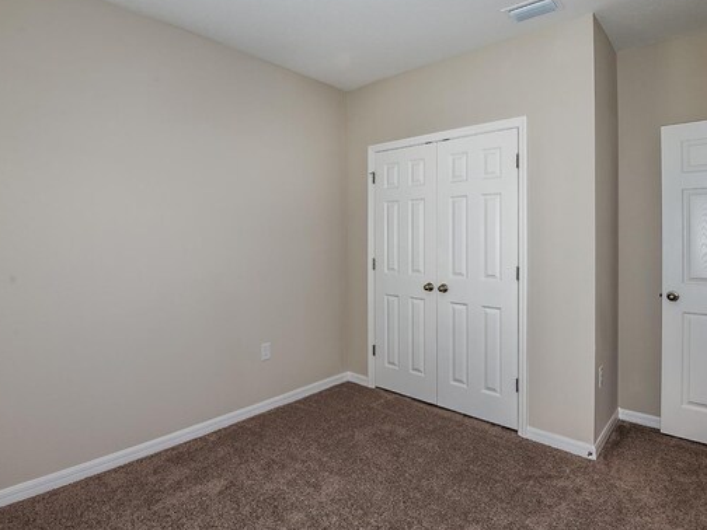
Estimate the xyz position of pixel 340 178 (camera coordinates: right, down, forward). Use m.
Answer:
(-0.12, -0.77, 3.88)

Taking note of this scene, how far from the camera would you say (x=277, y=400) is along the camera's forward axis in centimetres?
339

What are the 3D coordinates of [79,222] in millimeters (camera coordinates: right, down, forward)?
(-1479, -232, 2352)

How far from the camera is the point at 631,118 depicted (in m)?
3.05

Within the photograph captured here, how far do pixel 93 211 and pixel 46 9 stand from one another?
1.04 meters

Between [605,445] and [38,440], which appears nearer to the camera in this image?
[38,440]

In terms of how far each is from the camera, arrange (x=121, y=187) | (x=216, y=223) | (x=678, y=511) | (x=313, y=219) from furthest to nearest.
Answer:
(x=313, y=219), (x=216, y=223), (x=121, y=187), (x=678, y=511)

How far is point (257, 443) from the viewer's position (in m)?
2.79

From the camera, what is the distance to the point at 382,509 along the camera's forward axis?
2.12 metres

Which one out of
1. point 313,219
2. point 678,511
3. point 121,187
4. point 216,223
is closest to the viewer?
point 678,511

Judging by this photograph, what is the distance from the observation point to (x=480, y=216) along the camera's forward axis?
10.1ft

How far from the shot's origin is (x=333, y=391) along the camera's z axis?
372cm

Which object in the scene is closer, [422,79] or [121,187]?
[121,187]

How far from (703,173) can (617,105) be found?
72 centimetres

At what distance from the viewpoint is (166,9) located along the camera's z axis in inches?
97.8

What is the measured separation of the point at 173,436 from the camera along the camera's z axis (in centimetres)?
277

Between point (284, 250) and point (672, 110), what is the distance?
2.85 m

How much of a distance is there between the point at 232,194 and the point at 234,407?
4.93 feet

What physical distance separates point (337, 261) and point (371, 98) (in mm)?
1424

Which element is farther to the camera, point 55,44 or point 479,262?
point 479,262

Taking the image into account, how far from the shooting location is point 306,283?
3.61m

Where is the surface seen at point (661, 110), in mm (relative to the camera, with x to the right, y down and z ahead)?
(2069, -1043, 2950)

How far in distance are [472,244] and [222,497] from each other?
2186mm
